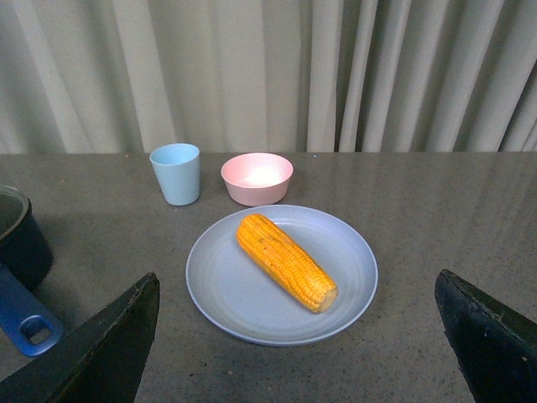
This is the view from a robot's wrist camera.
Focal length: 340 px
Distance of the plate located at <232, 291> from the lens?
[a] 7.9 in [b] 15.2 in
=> b
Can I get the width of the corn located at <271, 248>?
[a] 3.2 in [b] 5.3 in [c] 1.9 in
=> c
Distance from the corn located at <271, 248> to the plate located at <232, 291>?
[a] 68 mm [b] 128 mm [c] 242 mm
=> a
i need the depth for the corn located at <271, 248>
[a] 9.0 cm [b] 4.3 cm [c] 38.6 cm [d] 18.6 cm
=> c
